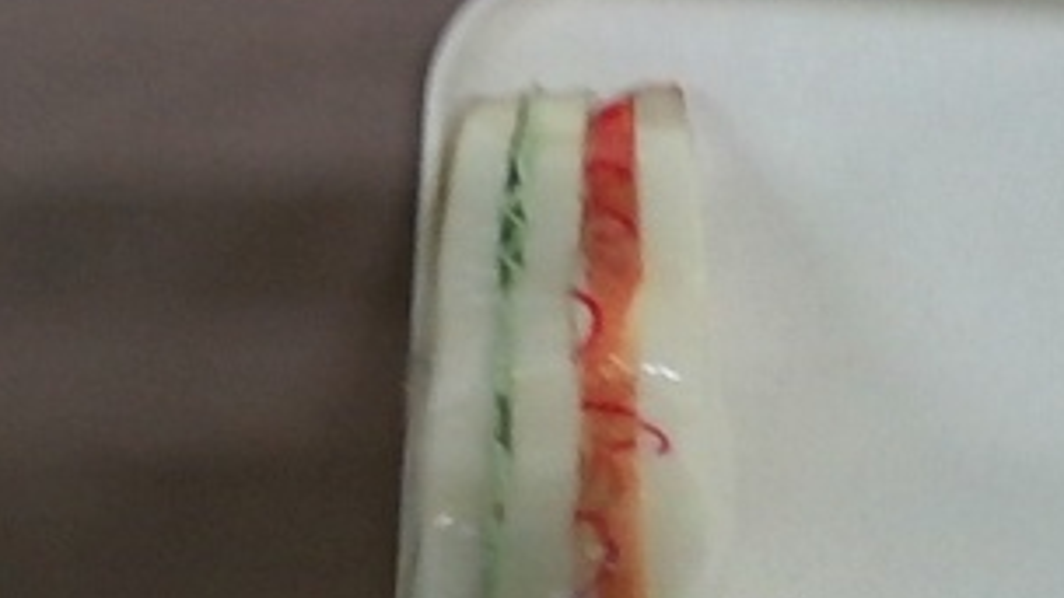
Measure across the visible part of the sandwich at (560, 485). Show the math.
True span ≈ 5.5 cm
Edges: (406, 479), (721, 493)
Span in the image = √((721 - 406)² + (493 - 479)²) = 315 px
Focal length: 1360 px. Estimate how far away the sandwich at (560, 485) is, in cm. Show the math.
Depth = focal length · true span / span in the image = 1360 · 5.5 / 315 = 23.7 cm
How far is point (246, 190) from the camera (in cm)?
30.8
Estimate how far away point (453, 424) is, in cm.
23.9
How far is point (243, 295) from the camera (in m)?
0.310
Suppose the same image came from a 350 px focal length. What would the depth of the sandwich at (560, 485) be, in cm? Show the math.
Depth = focal length · true span / span in the image = 350 · 5.5 / 315 = 6.1 cm
